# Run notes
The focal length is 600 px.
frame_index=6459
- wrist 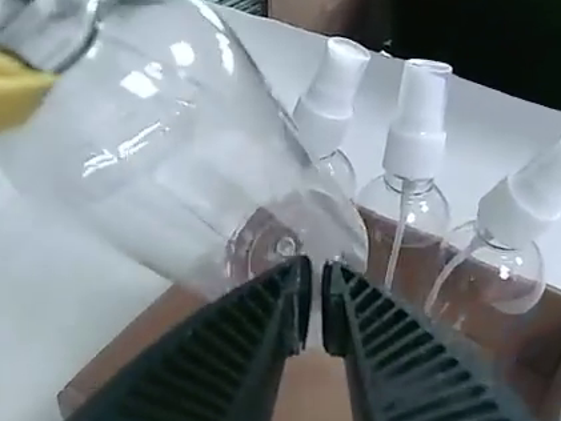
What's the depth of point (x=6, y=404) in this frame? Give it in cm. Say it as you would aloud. twenty-eight centimetres
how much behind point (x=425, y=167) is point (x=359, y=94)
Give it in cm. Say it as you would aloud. twenty-five centimetres
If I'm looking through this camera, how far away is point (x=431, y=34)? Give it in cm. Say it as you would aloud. sixty-two centimetres
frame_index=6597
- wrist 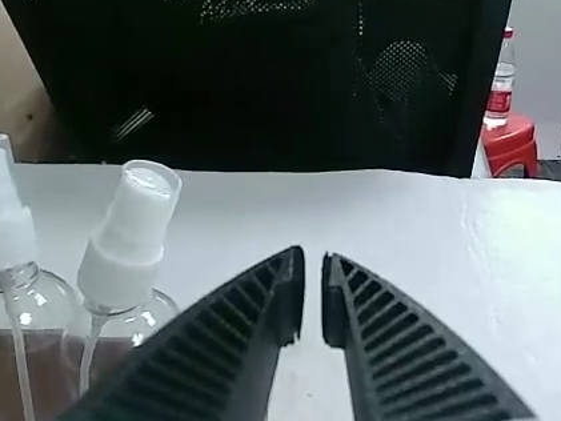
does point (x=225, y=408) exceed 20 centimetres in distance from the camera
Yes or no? no
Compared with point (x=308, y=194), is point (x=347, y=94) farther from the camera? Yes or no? yes
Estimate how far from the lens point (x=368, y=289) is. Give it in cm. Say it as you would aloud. twelve centimetres
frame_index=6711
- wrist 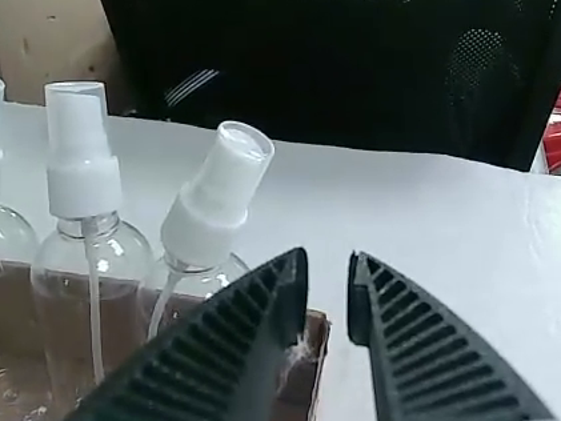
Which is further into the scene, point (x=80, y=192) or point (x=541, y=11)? point (x=541, y=11)
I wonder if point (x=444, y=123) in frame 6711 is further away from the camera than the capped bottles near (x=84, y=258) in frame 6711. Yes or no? yes
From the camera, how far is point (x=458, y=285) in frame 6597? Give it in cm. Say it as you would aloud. thirty-six centimetres
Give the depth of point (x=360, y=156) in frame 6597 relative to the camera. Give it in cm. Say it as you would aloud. sixty centimetres
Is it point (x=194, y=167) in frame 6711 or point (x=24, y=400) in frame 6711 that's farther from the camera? point (x=194, y=167) in frame 6711
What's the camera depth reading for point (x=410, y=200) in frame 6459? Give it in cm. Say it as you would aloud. twenty-three centimetres
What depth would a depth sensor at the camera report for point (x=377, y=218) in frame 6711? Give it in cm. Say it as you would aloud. forty centimetres
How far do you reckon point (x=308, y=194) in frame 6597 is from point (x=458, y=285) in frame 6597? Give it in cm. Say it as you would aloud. fifteen centimetres
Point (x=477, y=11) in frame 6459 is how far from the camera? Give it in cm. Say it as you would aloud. fifty-six centimetres
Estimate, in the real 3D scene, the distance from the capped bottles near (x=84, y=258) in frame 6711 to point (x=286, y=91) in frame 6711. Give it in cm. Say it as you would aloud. thirty-nine centimetres
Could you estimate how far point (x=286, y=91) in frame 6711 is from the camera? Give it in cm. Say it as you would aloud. fifty-eight centimetres
